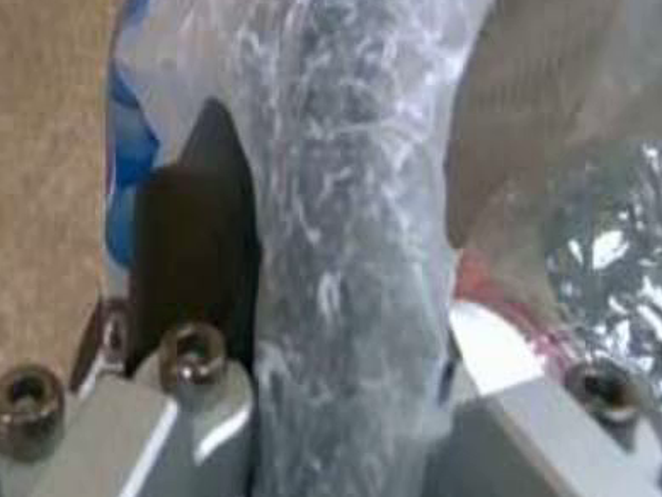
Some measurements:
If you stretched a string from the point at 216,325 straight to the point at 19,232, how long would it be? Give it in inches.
16.9 in.
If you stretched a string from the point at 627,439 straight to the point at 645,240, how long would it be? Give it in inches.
2.9 in.
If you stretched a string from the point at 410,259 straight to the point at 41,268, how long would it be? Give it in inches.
17.1 in.
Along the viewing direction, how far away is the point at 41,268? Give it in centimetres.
48.5 cm.
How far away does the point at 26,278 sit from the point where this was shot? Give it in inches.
19.0 in.
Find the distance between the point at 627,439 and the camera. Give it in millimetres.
96 mm.
